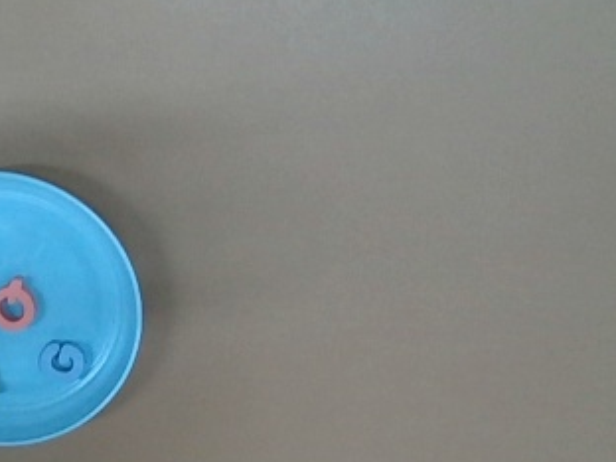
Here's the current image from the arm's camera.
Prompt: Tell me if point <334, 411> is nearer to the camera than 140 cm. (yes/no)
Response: Yes

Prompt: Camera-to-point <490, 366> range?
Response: Close to 58.6 cm.

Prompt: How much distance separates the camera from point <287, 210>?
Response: It's 53.7 cm away.

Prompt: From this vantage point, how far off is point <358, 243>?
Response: 55.0 cm.

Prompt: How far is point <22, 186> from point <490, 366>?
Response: Approximately 36.2 cm.

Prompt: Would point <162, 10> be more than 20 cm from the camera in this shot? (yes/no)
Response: Yes

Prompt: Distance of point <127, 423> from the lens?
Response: That's 55.5 cm.

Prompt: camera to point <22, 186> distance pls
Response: The depth is 49.2 cm.

